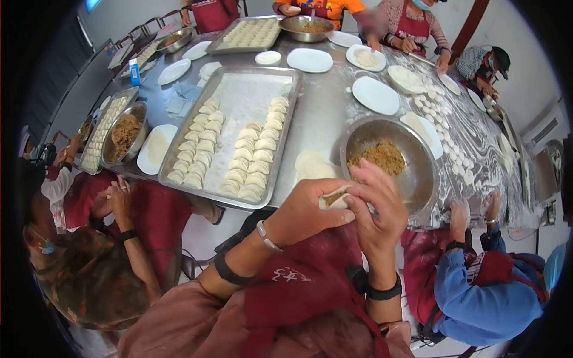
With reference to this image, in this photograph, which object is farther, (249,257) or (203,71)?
(203,71)

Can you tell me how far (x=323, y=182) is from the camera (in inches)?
9.41

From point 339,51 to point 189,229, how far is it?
1.310 metres

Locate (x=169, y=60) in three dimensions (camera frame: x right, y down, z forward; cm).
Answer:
(-80.4, -76.5, 76.5)

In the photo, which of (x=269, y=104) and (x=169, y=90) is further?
(x=169, y=90)

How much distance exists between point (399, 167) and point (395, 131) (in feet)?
0.353

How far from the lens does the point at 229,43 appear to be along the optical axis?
687mm

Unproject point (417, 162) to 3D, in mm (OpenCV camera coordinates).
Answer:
(356, -54, 452)

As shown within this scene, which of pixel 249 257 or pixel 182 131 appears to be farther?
pixel 182 131

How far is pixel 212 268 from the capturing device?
245 millimetres

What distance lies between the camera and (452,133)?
1.857 feet

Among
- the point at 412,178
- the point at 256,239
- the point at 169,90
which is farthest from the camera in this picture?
the point at 169,90

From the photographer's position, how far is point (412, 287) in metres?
0.452

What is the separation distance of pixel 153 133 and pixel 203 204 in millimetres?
416

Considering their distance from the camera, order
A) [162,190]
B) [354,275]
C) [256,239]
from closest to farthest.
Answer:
[256,239] → [354,275] → [162,190]

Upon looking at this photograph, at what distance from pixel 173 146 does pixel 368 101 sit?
0.643 meters

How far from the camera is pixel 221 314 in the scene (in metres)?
0.167

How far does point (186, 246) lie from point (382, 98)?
4.229 feet

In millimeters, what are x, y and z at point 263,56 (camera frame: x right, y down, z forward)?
(-125, -483, 586)

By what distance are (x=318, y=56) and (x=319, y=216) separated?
699mm

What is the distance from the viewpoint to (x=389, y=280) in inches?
8.91

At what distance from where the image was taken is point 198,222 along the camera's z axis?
1.021 m

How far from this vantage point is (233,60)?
2.273 ft
